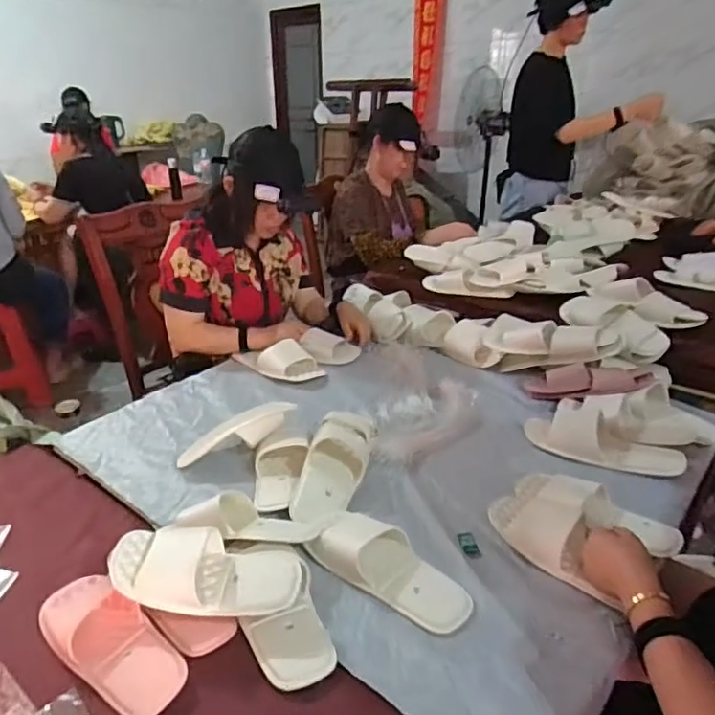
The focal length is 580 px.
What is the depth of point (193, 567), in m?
0.694
